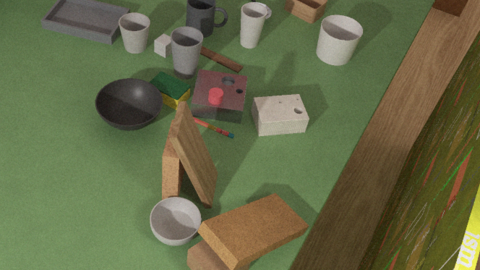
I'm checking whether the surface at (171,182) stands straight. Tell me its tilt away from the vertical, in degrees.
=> About 0 deg.
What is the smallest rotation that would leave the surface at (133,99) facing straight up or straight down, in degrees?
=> About 40 deg.
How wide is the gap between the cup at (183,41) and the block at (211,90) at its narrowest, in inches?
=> About 0.6 in.
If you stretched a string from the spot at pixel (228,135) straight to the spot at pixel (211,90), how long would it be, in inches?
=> About 4.3 in.
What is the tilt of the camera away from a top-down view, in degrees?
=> About 42 deg.
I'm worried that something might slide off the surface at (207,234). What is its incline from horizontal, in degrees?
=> About 67 deg.
